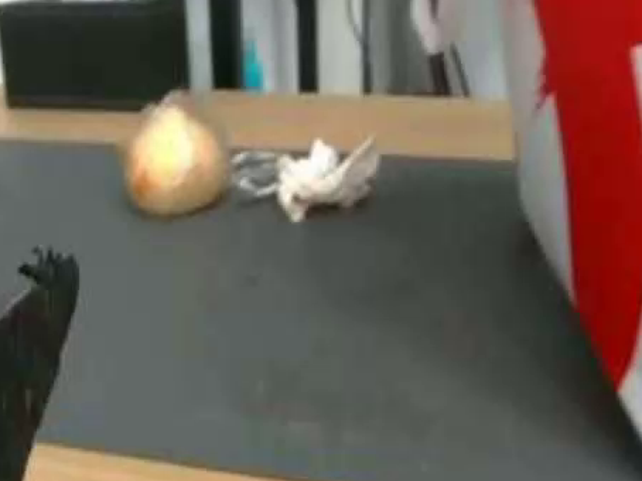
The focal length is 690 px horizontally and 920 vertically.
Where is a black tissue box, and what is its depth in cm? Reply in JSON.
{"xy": [75, 54], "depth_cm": 83.2}
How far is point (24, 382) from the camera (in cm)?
10.6
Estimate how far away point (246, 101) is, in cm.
86.9
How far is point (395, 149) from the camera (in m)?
0.693
